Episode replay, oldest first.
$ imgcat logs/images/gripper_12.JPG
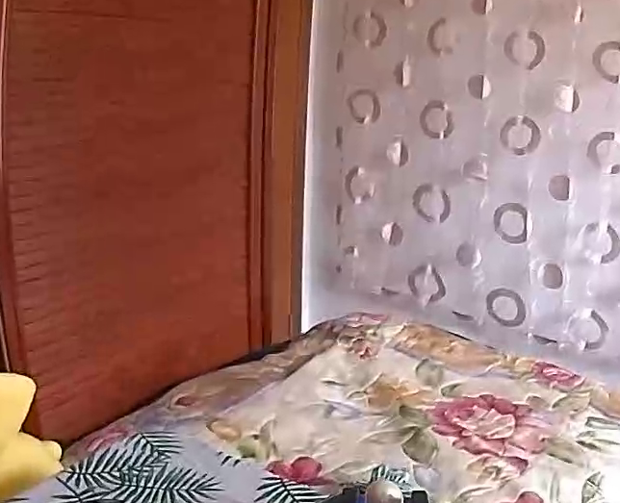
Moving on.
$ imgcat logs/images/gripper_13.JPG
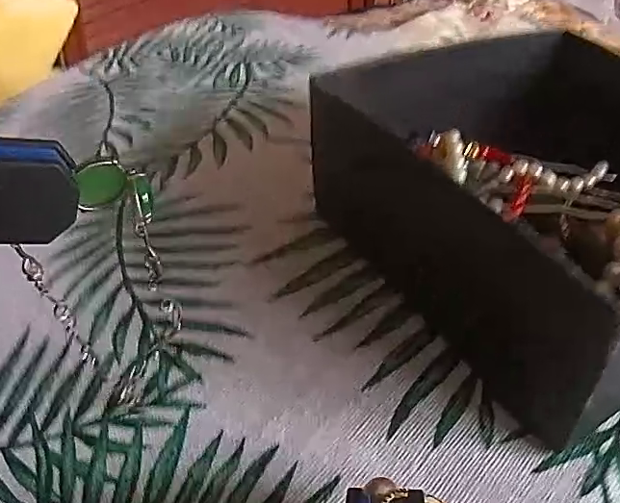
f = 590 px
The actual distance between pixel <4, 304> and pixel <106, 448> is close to 0.08 m.
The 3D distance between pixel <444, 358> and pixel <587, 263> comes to 0.05 m.
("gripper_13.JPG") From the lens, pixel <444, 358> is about 0.17 m away.
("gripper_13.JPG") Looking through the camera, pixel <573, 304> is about 0.11 m away.
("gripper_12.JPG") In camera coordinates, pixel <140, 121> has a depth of 1.17 m.
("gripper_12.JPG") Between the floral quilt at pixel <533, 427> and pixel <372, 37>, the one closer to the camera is the floral quilt at pixel <533, 427>.
